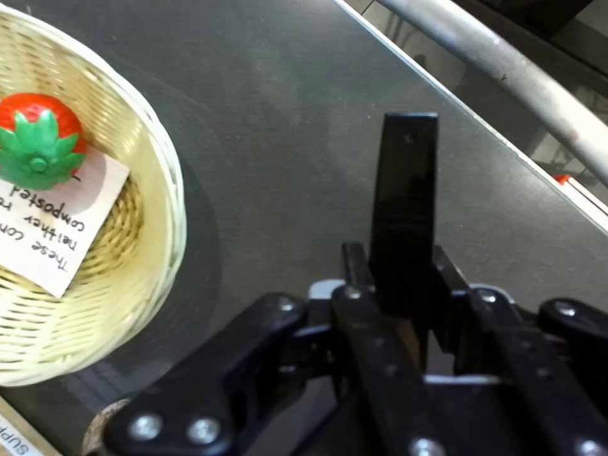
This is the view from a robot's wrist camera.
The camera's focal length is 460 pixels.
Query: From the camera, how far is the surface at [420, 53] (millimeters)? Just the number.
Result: 1091
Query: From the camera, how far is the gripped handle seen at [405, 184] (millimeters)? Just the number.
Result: 158
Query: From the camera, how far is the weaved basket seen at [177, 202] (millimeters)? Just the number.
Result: 200
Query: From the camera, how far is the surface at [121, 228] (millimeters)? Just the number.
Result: 250
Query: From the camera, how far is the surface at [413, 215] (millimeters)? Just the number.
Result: 157
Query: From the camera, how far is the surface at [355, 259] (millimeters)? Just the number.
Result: 154
